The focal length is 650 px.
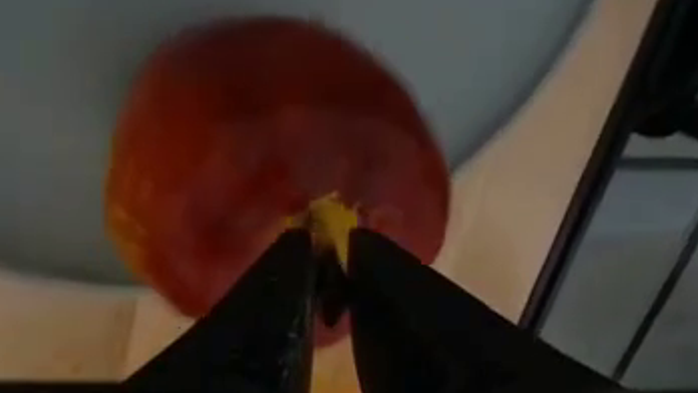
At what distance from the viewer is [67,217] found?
6.98 inches

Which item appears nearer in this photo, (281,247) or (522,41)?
(281,247)

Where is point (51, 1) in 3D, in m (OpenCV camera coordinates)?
(-0.074, -0.048, 0.151)

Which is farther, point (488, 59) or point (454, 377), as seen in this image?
point (488, 59)

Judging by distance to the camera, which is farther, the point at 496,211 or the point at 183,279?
the point at 496,211

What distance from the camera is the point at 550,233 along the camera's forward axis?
12.37 inches

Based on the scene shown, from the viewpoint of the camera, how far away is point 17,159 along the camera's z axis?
0.164m

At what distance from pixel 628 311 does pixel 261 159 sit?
219.2 centimetres

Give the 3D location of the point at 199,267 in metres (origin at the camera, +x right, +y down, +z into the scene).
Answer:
(-0.028, 0.013, 0.121)

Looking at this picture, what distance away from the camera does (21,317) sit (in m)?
0.198

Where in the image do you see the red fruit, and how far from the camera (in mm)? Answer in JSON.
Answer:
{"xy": [267, 165], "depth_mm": 114}

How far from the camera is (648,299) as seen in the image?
211.4 centimetres

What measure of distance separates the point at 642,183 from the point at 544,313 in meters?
0.536

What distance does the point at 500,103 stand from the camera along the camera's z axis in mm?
233

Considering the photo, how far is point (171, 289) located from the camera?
0.415 feet

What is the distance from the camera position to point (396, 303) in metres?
0.080

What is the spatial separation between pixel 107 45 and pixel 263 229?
82mm

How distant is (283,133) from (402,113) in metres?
0.026
